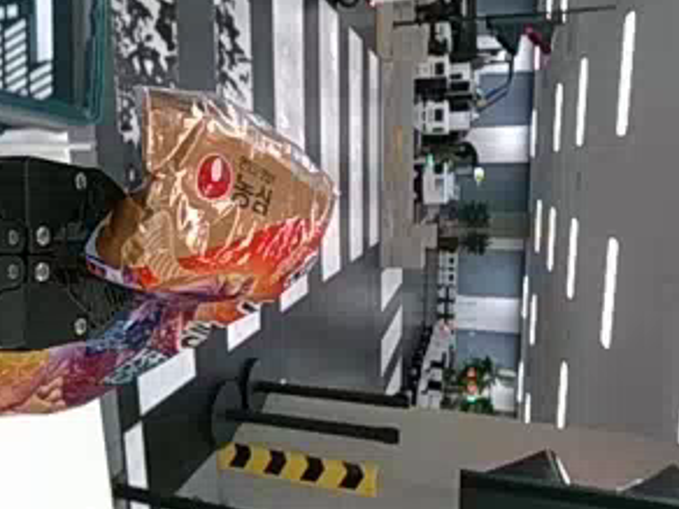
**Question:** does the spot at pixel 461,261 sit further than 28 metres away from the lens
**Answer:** No

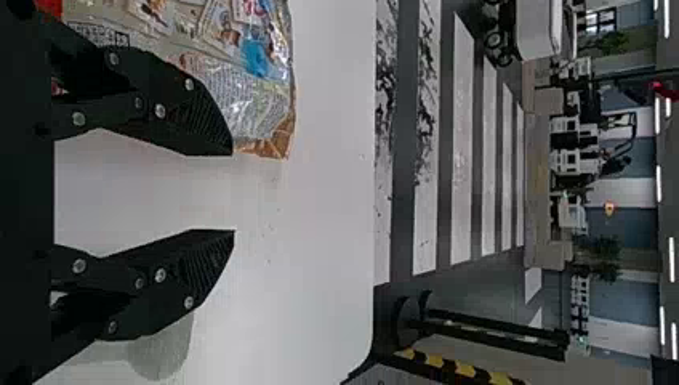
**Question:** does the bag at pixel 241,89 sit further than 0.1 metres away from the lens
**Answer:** Yes

